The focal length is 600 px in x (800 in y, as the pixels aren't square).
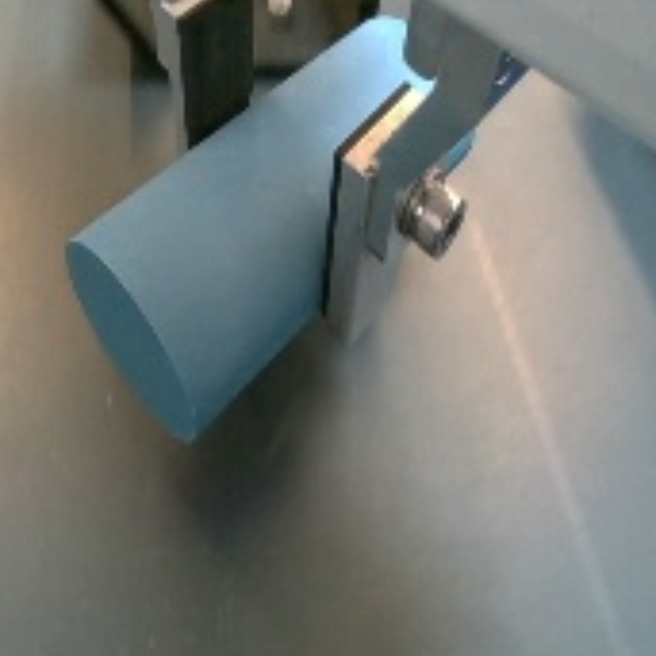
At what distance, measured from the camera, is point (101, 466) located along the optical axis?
0.470ft

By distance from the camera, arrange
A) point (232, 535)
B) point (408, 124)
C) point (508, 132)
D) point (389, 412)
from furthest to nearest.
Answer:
1. point (508, 132)
2. point (389, 412)
3. point (232, 535)
4. point (408, 124)

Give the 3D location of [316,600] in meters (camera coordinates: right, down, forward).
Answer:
(-0.003, 0.047, 0.138)

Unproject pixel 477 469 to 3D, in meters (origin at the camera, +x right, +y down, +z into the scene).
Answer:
(0.039, 0.028, 0.163)

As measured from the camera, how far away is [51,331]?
0.16 meters

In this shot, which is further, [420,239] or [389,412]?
[389,412]

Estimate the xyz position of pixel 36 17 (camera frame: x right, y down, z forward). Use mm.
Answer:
(-114, -92, 224)

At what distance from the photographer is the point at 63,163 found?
0.622 feet

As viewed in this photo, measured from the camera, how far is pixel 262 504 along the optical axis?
0.15 metres

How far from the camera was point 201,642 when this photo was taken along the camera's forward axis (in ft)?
0.42

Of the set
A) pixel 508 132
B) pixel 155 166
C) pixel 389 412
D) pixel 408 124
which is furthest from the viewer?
pixel 508 132

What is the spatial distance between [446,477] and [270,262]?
0.06 meters

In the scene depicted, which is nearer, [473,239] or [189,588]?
[189,588]

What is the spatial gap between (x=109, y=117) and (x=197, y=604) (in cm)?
13.4

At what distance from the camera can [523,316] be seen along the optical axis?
191mm

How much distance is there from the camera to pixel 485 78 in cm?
10.0

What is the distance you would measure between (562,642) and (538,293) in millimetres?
83

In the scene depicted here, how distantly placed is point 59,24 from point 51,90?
32mm

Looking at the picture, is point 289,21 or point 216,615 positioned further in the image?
point 289,21

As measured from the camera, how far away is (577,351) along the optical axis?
18.8 centimetres

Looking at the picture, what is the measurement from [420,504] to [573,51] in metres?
0.10

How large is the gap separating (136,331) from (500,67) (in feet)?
0.26

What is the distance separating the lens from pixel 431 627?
0.460ft
